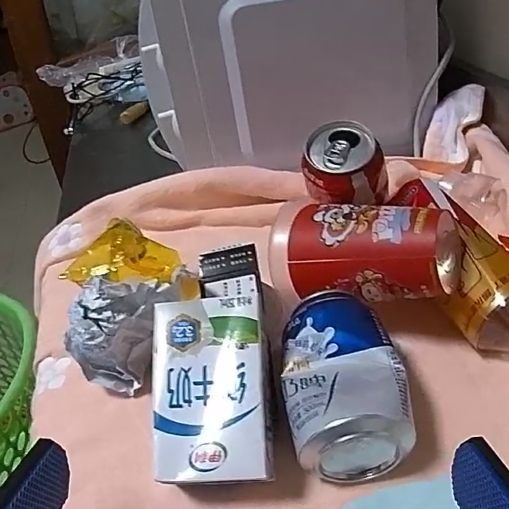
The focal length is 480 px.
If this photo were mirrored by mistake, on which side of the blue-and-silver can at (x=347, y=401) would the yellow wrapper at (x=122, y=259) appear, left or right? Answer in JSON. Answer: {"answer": "right"}
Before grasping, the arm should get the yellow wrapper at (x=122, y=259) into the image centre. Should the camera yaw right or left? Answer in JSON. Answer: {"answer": "left"}
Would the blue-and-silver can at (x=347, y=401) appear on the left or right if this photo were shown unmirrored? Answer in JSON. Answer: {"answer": "right"}
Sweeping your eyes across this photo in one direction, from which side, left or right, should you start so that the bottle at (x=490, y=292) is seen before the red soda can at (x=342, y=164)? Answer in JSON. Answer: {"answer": "right"}
